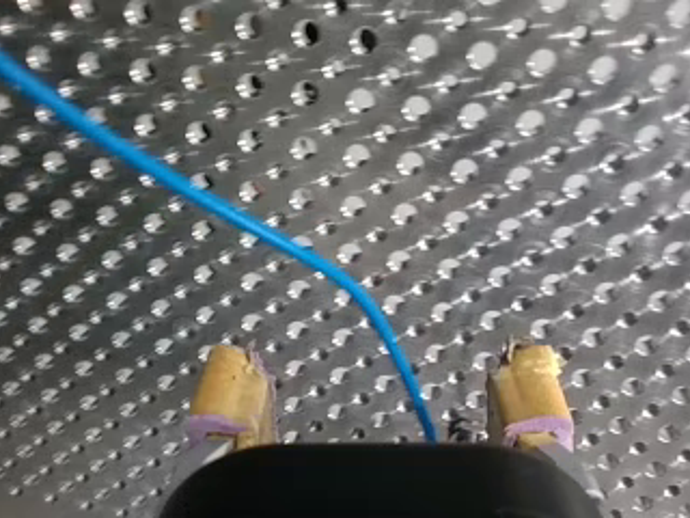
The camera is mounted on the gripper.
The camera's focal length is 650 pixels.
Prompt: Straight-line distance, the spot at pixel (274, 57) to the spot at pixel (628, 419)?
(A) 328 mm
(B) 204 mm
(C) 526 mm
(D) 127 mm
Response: (B)

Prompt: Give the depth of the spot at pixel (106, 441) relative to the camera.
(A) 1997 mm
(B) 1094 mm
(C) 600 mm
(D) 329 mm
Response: (D)

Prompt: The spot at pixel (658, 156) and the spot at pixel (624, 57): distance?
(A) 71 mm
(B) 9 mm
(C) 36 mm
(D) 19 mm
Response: (C)

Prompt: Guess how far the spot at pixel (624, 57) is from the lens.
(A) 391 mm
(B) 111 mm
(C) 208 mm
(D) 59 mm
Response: (C)

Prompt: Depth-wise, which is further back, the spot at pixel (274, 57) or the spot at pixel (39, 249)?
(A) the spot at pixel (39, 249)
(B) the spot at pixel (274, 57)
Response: (A)

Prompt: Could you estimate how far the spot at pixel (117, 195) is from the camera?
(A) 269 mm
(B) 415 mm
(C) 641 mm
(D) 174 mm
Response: (A)

